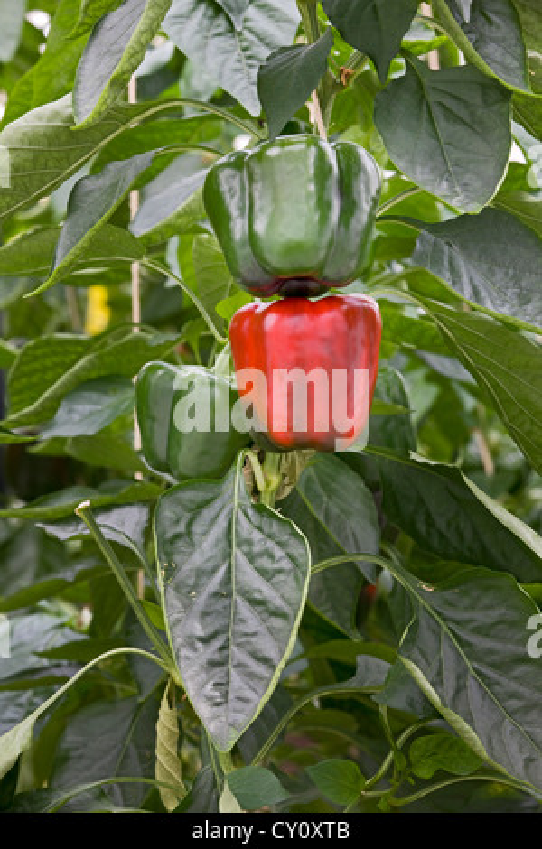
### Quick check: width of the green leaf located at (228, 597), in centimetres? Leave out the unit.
7.0

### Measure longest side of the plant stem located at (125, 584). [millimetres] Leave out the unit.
111

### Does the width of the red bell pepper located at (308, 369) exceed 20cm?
No.

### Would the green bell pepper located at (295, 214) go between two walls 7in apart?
Yes.

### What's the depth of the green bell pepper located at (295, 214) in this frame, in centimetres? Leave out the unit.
77.8

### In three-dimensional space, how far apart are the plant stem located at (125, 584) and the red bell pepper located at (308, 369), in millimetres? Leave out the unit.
184

